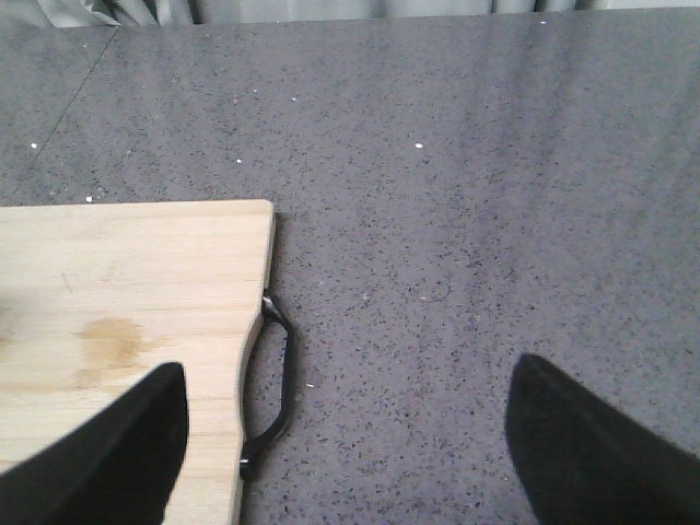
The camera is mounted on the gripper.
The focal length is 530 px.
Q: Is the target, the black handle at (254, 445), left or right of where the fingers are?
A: Left.
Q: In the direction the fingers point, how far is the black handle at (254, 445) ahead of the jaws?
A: Close to 0.122 metres.
